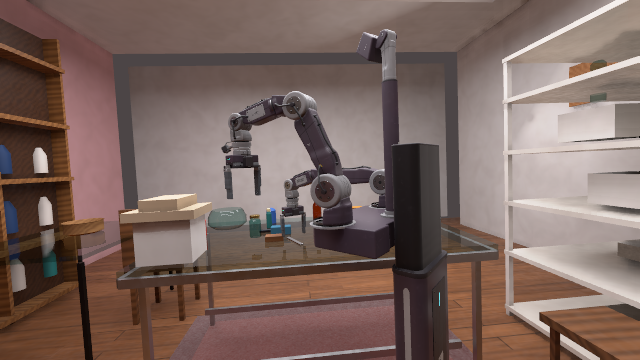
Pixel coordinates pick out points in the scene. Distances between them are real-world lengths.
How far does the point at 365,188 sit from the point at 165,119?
4261 millimetres

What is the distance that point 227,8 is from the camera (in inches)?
133.13

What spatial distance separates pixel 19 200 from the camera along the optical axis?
2504 mm

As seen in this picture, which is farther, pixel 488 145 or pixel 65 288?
pixel 488 145

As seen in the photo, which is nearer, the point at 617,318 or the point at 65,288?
the point at 617,318

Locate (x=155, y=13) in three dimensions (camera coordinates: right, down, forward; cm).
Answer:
(-206.5, -209.0, 342.0)

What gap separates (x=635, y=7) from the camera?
1330mm

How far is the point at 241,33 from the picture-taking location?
4016mm

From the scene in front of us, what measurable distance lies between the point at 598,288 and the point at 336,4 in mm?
3616

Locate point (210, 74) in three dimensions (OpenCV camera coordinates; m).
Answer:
(-2.172, -2.093, 5.404)

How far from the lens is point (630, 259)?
1.800 m

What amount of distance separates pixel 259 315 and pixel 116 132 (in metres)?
4.135

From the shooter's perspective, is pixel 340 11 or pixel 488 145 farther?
pixel 488 145

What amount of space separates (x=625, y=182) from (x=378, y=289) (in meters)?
1.905

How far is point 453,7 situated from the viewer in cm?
357.8

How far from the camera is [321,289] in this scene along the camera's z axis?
2.691m

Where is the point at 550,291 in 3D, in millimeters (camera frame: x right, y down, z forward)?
(2074, 1003, 2451)

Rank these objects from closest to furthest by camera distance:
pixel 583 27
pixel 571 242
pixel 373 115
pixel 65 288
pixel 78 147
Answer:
pixel 583 27, pixel 65 288, pixel 571 242, pixel 78 147, pixel 373 115

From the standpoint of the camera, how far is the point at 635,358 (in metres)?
0.972

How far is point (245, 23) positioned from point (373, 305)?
150.37 inches

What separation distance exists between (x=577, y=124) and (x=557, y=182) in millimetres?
2034

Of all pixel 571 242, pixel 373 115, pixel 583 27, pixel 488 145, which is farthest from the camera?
pixel 373 115

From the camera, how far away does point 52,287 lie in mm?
2794
